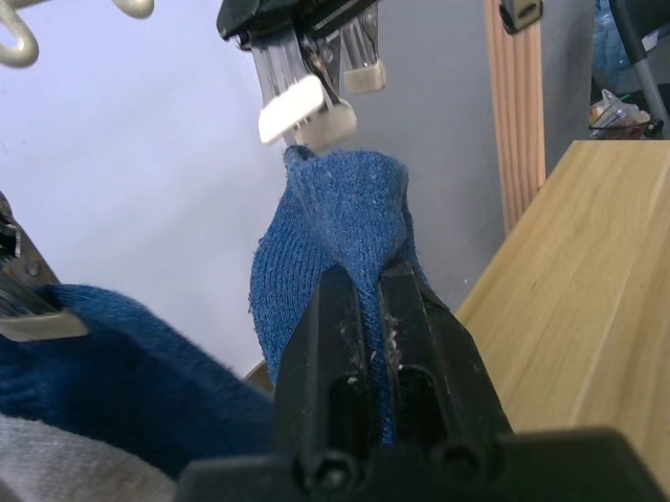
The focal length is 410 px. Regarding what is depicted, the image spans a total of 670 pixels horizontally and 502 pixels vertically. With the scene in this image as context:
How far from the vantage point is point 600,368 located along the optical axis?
254 millimetres

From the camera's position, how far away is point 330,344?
0.229 feet

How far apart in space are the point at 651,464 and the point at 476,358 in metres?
0.21

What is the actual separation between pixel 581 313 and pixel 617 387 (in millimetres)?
64

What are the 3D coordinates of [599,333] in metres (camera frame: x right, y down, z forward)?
(0.176, 0.055, 0.276)

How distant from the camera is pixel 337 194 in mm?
96

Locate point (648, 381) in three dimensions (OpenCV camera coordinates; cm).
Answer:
(18.3, 7.6, 24.1)

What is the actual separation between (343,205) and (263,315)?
1.45 inches

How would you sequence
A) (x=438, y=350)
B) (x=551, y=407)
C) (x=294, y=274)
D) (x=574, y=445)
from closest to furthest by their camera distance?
(x=574, y=445) → (x=438, y=350) → (x=294, y=274) → (x=551, y=407)

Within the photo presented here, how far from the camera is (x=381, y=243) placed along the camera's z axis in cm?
8.9

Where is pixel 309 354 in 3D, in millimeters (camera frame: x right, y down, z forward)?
(-4, 17, 69)

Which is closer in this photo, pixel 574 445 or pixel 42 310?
pixel 574 445

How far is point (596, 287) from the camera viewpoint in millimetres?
310

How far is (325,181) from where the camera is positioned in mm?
98

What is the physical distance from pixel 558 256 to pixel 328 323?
13.05 inches

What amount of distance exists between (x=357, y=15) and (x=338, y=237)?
0.08 meters

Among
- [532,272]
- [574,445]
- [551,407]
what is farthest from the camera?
[532,272]

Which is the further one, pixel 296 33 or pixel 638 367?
pixel 638 367

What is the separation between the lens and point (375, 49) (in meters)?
0.17

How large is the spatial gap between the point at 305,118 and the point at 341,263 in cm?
5.6

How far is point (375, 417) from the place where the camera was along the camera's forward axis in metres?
0.07

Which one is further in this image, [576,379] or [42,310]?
[576,379]

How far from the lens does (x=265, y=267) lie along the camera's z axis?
0.11 m
